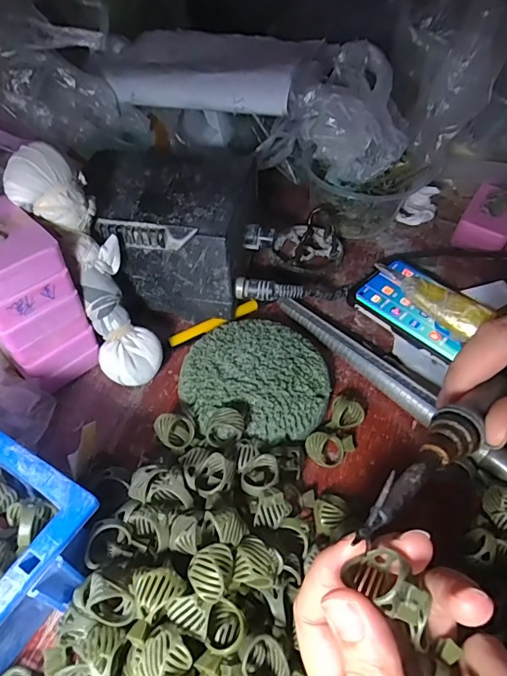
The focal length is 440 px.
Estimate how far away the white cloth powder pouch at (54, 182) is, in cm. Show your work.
Edges: (7, 163), (94, 212)
Physical size ≈ 6.5 cm
Size in pixels = sqrt((94 - 7)^2 + (212 - 163)^2) = 100 px
Depth = focal length * physical size / size in pixels = 440 * 6.5 / 100 = 28.6 cm
